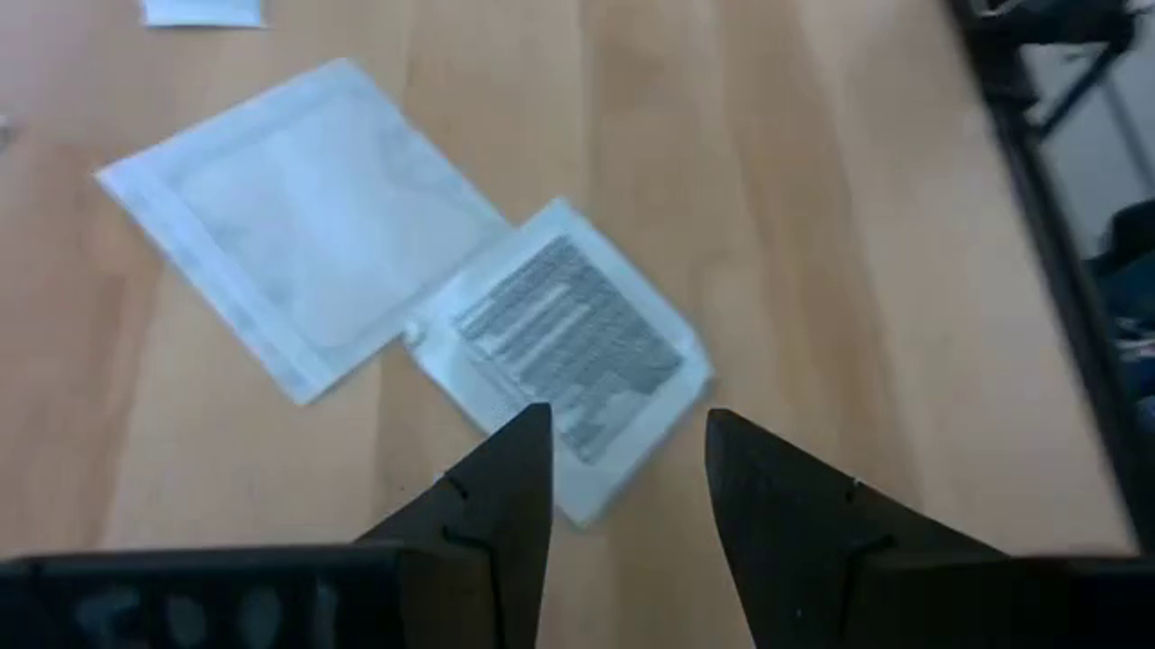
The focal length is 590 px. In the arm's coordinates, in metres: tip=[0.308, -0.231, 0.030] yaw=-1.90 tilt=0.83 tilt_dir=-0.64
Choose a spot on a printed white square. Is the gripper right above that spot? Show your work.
Printed white square: at (569, 352)
Going straight down, the gripper lands at: (609, 449)
Gap right in the image: about -0.009 m
Gap up in the image: about 0.020 m
Image right, in the arm's axes = (cos(yaw), sin(yaw)) = (cos(-1.90), sin(-1.90)) = (-0.323, -0.946)
Image up, in the arm's axes = (-sin(yaw), cos(yaw)) = (0.946, -0.323)
Move = gap right * image right + gap up * image up = -0.009 * (-0.323, -0.946) + 0.020 * (0.946, -0.323) = (0.022, 0.002) m
New position = tip + move = (0.308, -0.231) + (0.022, 0.002) = (0.330, -0.229) m
Distance to move = sqrt(0.022^2 + 0.002^2) = 0.022 m
Lined up (within 0.02 m)? 0.022 >= 0.02, so no
